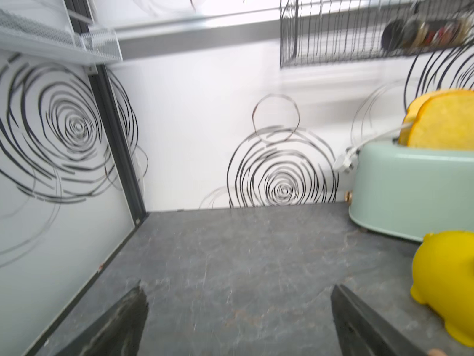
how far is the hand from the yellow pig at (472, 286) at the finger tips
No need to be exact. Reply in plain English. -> Looks like 0.27 m.
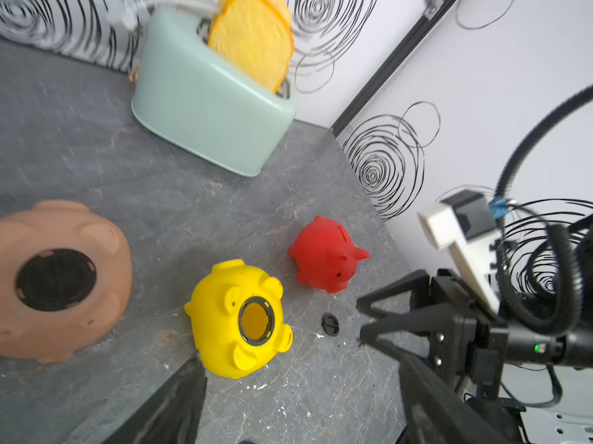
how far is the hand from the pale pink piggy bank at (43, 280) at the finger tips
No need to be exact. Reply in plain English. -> Looks like 0.21 m.
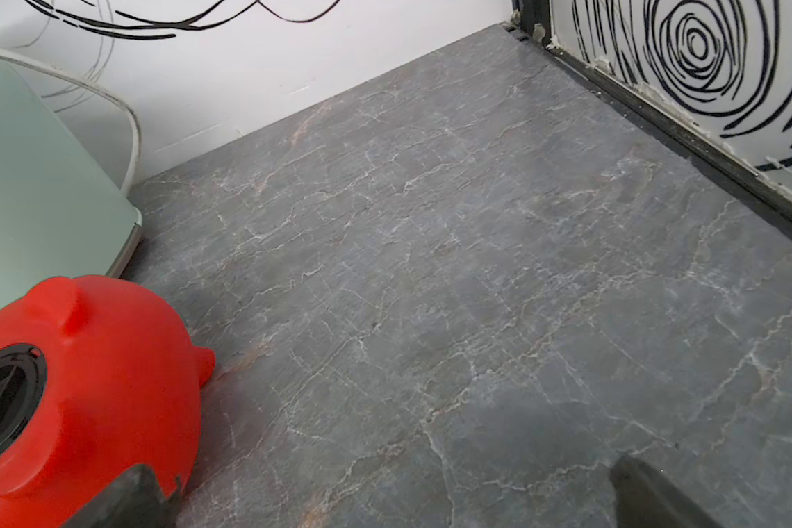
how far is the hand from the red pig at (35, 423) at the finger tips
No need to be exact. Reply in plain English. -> Looks like 0.14 m.
